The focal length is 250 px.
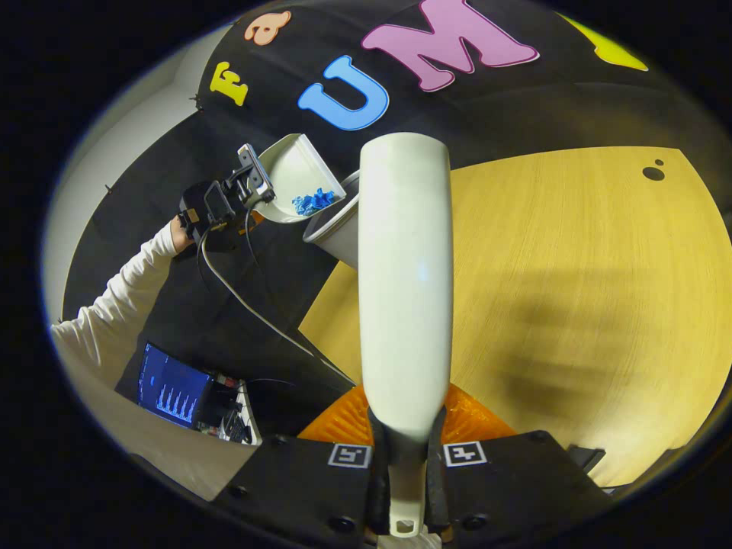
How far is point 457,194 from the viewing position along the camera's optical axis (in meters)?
0.567

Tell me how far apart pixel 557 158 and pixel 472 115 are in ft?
0.819

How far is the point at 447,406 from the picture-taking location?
0.317ft

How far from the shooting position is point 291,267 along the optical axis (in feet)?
3.206

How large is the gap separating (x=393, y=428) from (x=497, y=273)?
34.9 cm

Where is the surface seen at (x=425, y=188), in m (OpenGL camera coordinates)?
(0.023, 0.040, -0.092)

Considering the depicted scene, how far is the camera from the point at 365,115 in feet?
1.943

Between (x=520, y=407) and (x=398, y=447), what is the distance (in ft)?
0.744

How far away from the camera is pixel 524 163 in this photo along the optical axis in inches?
17.33

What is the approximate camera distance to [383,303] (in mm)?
93

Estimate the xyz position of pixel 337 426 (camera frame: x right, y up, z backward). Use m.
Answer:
(-0.015, -0.073, -0.085)

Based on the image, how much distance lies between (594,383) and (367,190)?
309 millimetres

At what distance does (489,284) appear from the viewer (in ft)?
1.185

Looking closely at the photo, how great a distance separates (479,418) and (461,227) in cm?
47.3

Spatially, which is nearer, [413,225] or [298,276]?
[413,225]

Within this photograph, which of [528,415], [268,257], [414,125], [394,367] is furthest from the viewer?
[268,257]

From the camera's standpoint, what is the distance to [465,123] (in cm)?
48.9

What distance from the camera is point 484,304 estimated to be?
344 millimetres

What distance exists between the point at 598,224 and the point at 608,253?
0.067 metres

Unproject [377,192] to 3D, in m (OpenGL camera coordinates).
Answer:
(0.004, 0.038, -0.096)

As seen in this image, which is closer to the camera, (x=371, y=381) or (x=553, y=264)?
(x=371, y=381)

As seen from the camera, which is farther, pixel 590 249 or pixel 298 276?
pixel 298 276

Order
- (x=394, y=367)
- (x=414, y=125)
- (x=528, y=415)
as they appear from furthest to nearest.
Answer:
(x=414, y=125) > (x=528, y=415) > (x=394, y=367)
